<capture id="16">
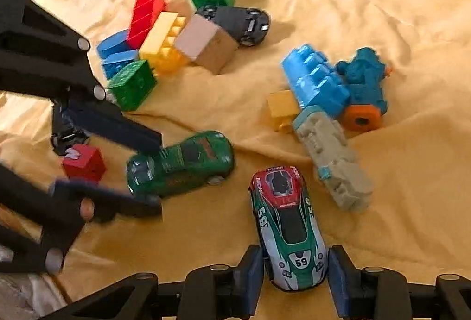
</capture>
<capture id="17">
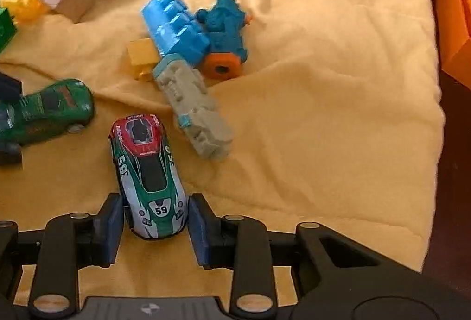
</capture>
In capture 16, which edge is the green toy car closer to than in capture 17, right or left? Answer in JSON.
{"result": "right"}

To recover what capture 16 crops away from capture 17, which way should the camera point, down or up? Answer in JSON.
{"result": "down"}

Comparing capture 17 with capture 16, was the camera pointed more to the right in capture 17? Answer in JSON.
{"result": "yes"}

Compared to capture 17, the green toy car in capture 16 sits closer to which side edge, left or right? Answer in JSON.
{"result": "right"}

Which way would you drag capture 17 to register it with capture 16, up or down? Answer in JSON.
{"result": "down"}

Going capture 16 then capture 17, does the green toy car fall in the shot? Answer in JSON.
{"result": "no"}

